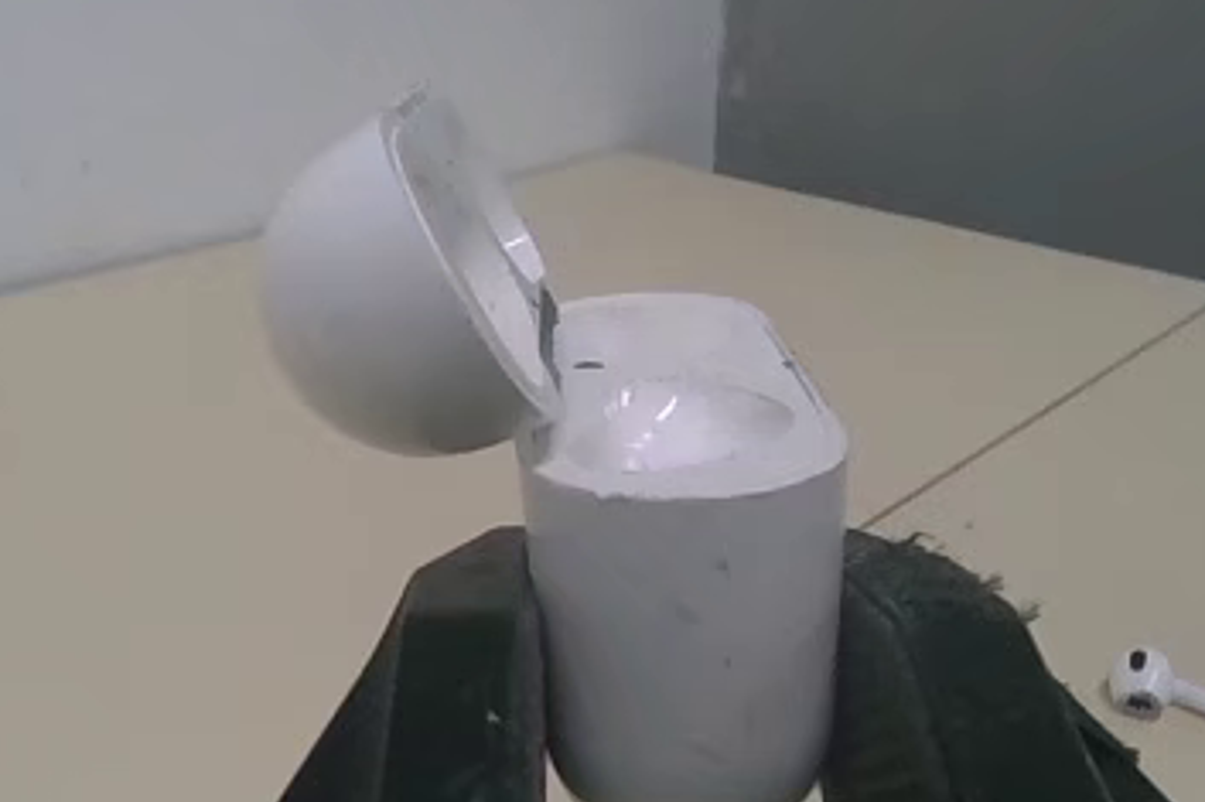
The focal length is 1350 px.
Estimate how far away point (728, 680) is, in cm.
7.9
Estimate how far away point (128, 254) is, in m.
0.65
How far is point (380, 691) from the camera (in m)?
0.07
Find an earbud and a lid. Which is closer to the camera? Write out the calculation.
Earbud: at (1138, 684), depth ≈ 32.2 cm
Lid: at (411, 308), depth ≈ 7.6 cm
Comparison: 7.6 < 32.2
Closer: lid
